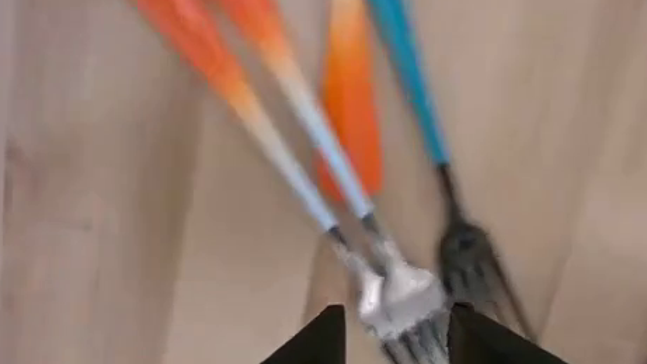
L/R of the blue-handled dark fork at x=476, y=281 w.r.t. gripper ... right
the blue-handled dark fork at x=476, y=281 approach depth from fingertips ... 5.1 cm
